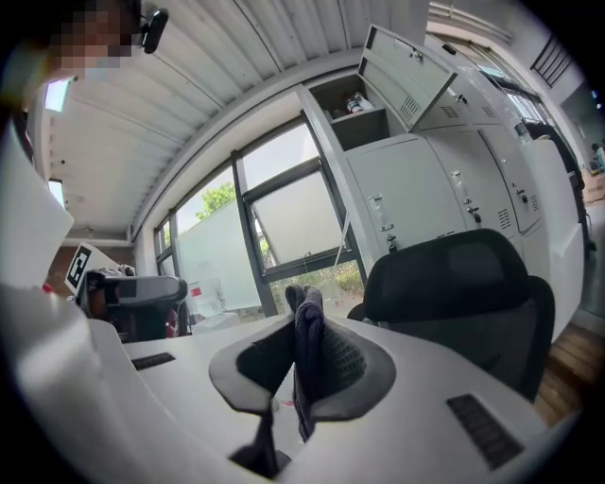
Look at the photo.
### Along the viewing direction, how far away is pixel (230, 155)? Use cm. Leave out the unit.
154.8

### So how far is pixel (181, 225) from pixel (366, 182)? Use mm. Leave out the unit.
2801

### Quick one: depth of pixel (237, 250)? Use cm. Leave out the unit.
150.6

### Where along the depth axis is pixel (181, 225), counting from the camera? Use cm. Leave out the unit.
197.9

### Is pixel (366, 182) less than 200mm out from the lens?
No

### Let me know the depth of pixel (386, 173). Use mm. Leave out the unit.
382

